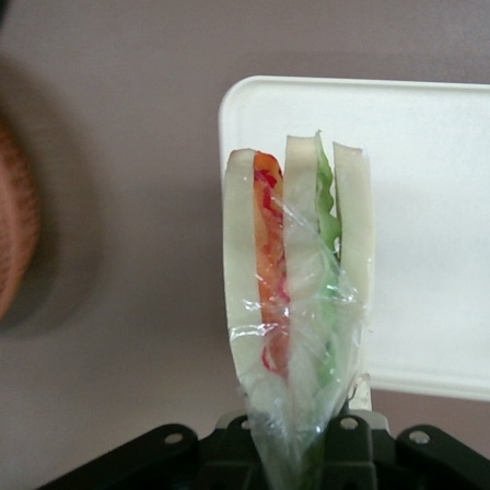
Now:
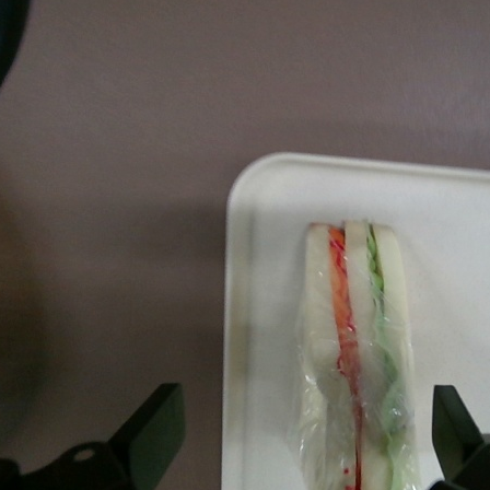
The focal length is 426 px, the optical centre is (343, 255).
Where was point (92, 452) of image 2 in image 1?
on the gripper
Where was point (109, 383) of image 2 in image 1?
[151, 254]
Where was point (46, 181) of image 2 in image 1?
[98, 109]
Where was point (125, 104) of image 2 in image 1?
[148, 51]
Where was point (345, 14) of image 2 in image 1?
out of view
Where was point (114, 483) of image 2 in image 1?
on the gripper
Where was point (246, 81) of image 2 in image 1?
[229, 29]
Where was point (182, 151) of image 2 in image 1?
[189, 83]
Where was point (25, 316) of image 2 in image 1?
[91, 209]
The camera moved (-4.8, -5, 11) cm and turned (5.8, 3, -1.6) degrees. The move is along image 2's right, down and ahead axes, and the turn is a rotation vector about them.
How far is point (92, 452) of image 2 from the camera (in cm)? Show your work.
In image 1: it moves with the camera, so can't triangulate
Depth ≈ 10.5 cm
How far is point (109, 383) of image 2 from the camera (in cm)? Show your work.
In image 1: (151, 254)
Lens distortion: small
Without the rotation = (151, 254) rotated by (-5.8, -3, 1.6) degrees = (122, 292)
Parallax in y = 292 - 383 = -91 px
Pixels from centre = 292 - 255 = 37 px
Depth = (focal length × move down - pixels from centre × move ahead) / parallax = (426 × (-5) - 37 × 11) / (-91) = (-2130 - 407) / (-91) = -2537 / (-91) = 27.9 cm
